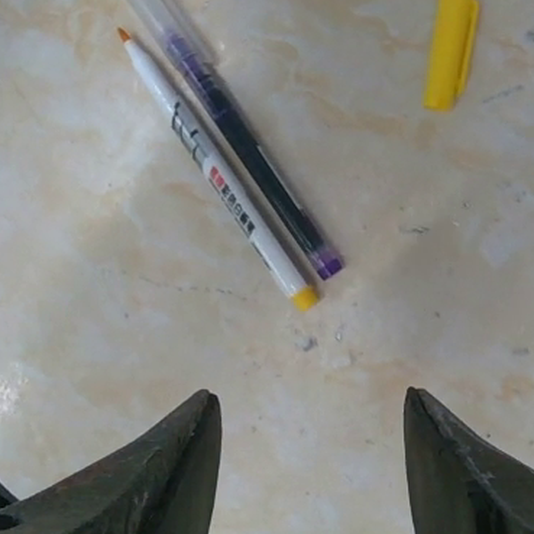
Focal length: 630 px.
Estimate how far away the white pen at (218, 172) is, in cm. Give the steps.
Physical size ≈ 13.5 cm
Edges: (120, 29), (310, 308)
Size in the image = √((310 − 120)² + (308 − 29)²) = 338 px
Distance from the camera = focal length × physical size / size in the image = 630 × 13.5 / 338 = 25.2 cm
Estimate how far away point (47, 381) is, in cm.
29.5
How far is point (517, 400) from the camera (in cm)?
24.5
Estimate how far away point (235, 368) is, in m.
0.270
